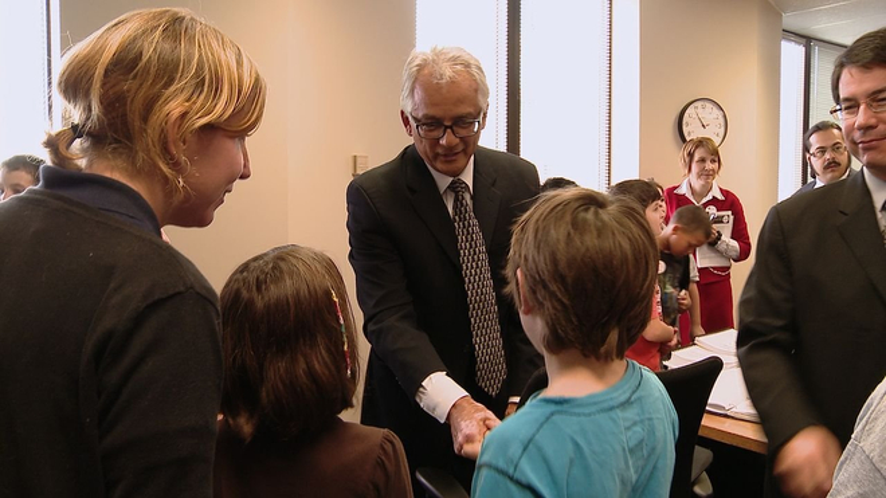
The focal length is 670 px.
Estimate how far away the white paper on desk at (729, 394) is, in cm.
200.2
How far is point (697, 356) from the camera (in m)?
2.445
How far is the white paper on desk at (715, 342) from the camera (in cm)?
268.0
